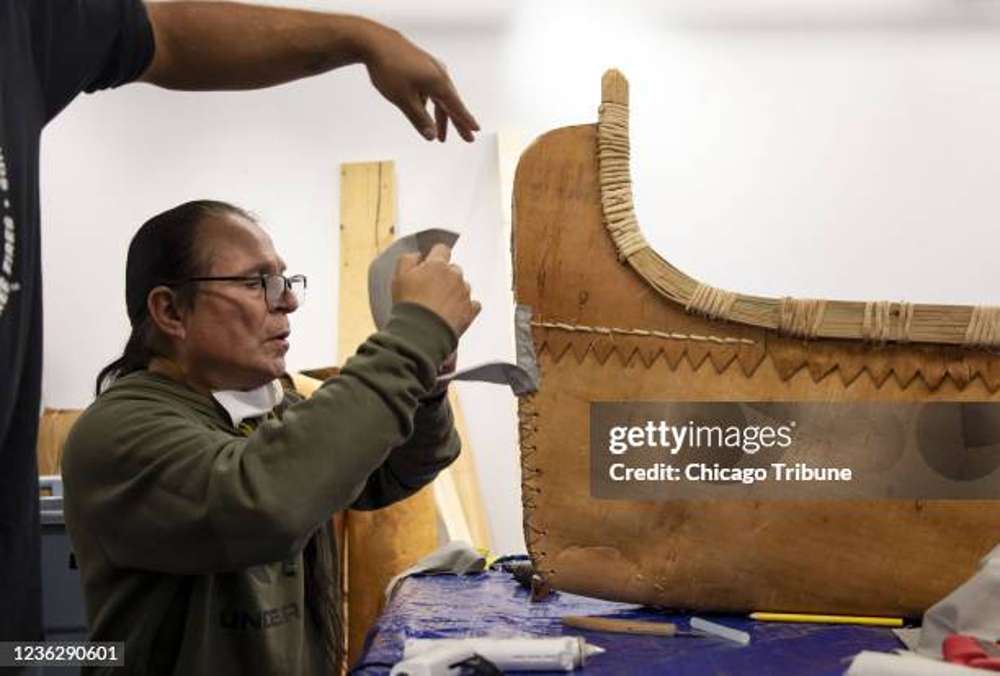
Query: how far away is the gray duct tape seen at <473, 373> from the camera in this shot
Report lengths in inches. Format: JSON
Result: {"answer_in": 74}
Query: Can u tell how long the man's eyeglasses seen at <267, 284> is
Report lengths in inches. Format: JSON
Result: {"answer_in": 7}
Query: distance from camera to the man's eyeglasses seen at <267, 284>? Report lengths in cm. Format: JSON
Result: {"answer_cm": 191}
